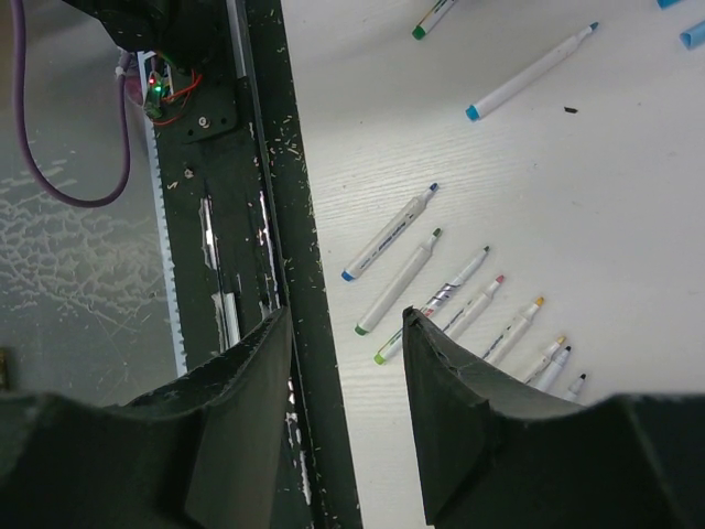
Q1. Tell me the sideways offset of the white marker located at [422, 254] relative to the end effector.
A1. Close to 6.0 cm to the right.

Q2. Estimate how much forward motion is left before the fingertips draw level with the white marker located at [422, 254].
A2. 14.8 cm from the fingertips.

